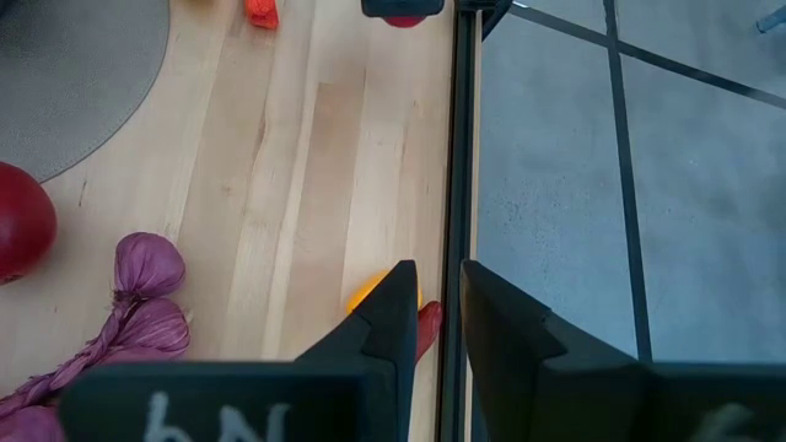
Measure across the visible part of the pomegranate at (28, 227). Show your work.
Real span ≈ 6.5 cm
Endpoints: (28, 174), (28, 273)
Span in the image = 273 - 174 = 99 px
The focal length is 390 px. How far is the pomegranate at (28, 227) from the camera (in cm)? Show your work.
Distance from the camera = focal length × real span / span in the image = 390 × 6.5 / 99 = 25.6 cm
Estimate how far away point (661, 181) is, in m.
1.77
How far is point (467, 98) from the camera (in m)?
0.44
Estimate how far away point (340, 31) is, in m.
0.42
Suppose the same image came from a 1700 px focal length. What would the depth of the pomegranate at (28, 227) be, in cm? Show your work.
Distance from the camera = focal length × real span / span in the image = 1700 × 6.5 / 99 = 111.6 cm
